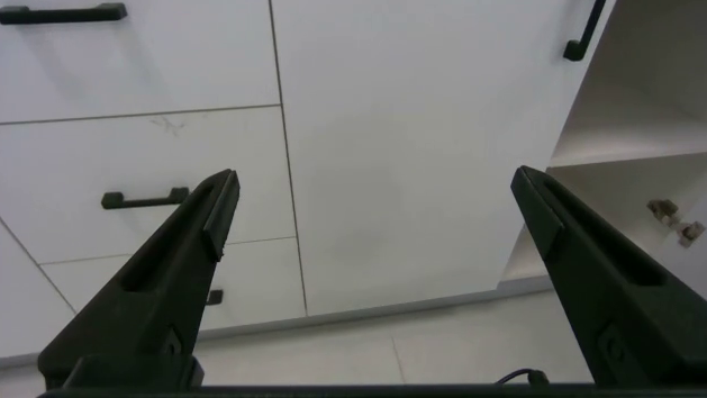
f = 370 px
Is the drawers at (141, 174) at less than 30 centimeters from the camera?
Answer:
no
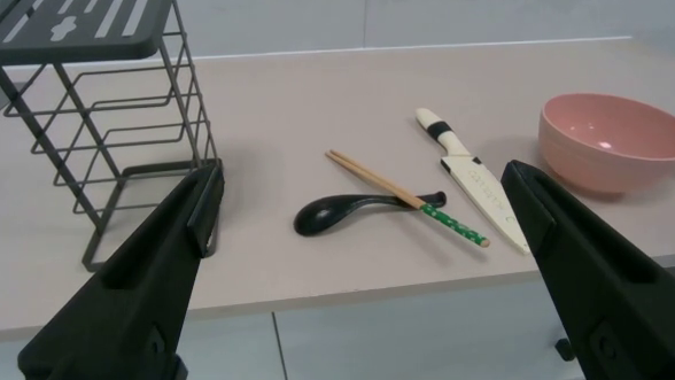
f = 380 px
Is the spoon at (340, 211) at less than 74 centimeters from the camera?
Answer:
yes
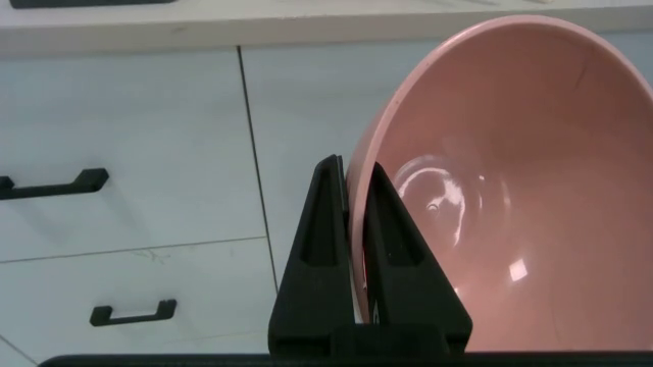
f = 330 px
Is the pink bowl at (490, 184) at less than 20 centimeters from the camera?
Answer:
yes
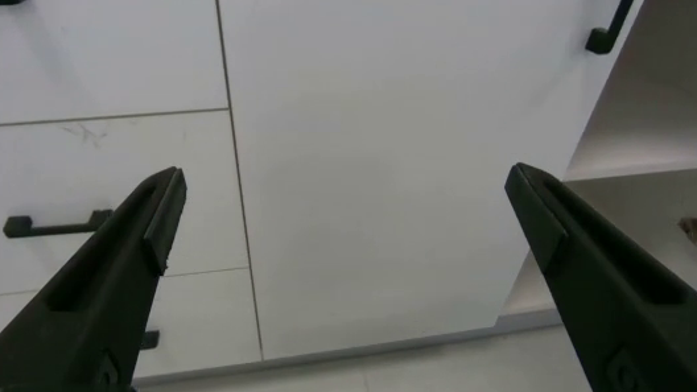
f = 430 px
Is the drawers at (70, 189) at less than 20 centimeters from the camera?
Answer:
no
